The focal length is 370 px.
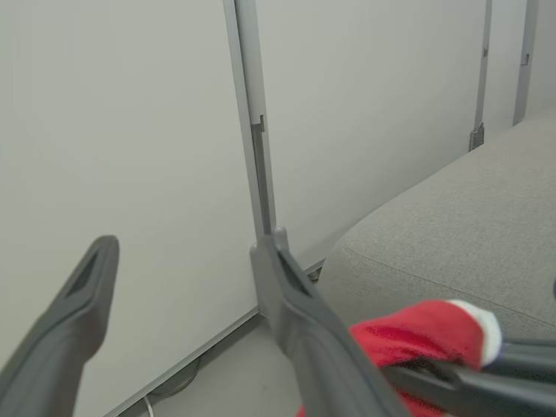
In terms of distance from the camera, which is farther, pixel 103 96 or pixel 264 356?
pixel 264 356

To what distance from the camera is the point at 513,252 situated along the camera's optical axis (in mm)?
485

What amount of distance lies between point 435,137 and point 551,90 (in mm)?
429

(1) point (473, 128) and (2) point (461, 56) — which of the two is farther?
(1) point (473, 128)

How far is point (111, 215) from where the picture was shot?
0.54 metres

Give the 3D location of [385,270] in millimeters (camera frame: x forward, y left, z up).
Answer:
(533, -142, -84)

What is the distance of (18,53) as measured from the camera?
406mm

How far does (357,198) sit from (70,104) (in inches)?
31.20

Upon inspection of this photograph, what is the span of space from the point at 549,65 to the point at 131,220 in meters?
1.45

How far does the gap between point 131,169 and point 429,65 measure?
3.207ft

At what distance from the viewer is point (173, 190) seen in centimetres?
61.9

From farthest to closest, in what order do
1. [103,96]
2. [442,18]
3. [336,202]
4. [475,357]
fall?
[442,18] > [336,202] > [103,96] > [475,357]

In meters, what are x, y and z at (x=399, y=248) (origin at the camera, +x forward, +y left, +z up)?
(0.545, -0.163, -0.056)

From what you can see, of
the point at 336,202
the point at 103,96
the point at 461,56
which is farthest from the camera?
the point at 461,56

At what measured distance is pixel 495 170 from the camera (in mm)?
705

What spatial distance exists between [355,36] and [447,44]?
47.4 cm

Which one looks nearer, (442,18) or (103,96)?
(103,96)

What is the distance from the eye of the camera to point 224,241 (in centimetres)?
73.6

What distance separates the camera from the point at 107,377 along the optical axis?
589mm

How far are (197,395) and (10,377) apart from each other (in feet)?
2.55

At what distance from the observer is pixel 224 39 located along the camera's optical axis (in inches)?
25.21

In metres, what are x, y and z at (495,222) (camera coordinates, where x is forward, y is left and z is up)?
(0.544, -0.282, -0.019)

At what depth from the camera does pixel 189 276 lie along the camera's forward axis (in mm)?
687
